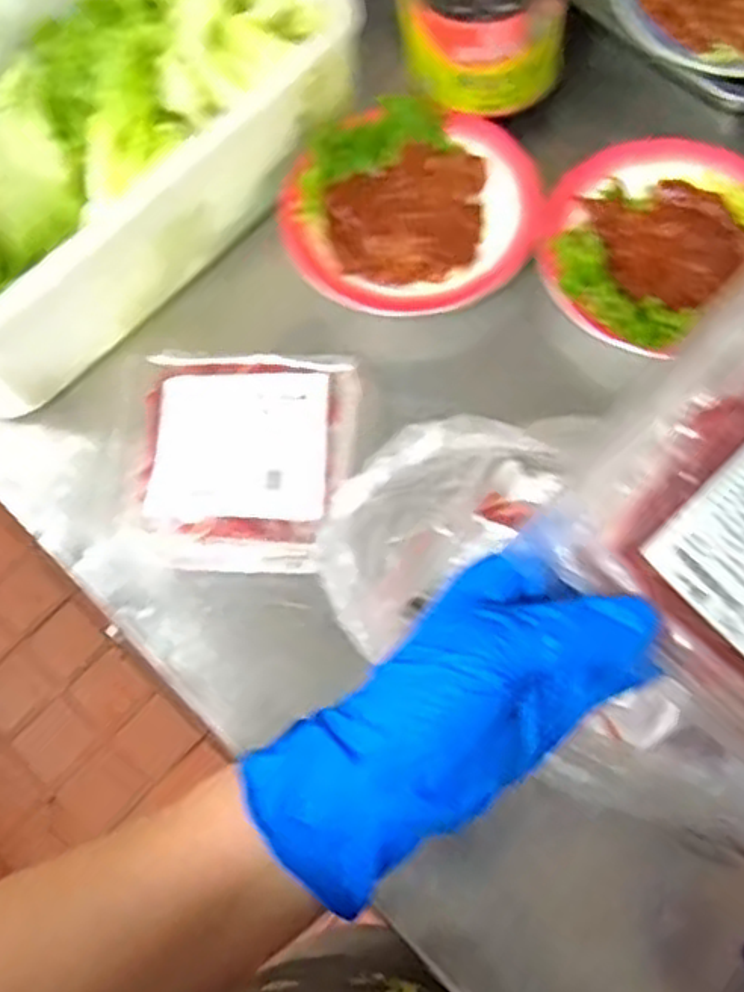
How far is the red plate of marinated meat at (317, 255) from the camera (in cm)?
63.8
